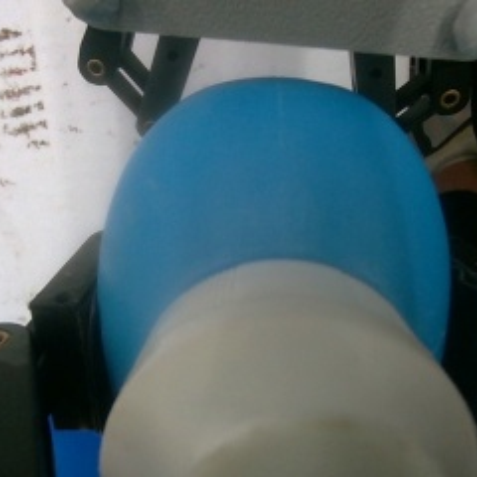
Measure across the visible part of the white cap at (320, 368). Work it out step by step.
Physical size ≈ 3.8 cm
Edge pixels: (136, 368), (440, 368)
Size in the image = 440 - 136 = 304 px
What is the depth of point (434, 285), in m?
0.079
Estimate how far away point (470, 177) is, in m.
0.618
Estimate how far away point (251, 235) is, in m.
0.071
